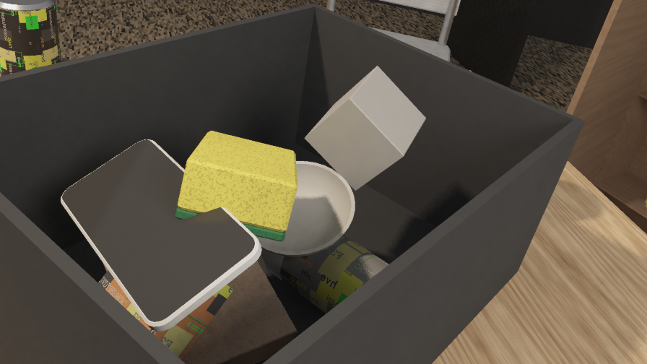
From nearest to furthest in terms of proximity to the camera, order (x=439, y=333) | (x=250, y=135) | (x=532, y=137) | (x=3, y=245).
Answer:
(x=3, y=245) → (x=439, y=333) → (x=532, y=137) → (x=250, y=135)

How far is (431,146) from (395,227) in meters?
0.091

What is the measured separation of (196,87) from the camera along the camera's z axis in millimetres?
557

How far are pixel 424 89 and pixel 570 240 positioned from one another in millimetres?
237

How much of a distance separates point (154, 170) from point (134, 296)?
105mm

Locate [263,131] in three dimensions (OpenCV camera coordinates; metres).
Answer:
(-0.065, -0.055, 0.671)

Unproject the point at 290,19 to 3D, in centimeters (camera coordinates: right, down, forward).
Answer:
(-3.3, -16.4, 61.5)

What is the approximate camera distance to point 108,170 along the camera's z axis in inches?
17.06

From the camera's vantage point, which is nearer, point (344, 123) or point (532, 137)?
point (344, 123)

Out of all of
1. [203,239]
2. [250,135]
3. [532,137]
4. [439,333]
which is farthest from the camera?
[250,135]

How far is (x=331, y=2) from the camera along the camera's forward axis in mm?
1971

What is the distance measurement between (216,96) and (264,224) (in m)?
0.237

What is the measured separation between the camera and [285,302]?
0.514m

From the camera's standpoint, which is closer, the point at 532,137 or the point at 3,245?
the point at 3,245

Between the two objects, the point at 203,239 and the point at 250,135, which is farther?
the point at 250,135

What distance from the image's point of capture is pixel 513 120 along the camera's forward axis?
53.7 cm

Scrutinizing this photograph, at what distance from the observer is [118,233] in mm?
385

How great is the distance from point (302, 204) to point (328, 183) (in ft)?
0.095

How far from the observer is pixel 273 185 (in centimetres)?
37.8

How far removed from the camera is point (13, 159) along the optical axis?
1.468ft

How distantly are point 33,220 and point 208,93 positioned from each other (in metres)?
0.189

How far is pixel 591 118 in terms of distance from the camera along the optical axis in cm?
138.4

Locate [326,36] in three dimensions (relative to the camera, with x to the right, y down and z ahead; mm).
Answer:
(3, -153, 640)
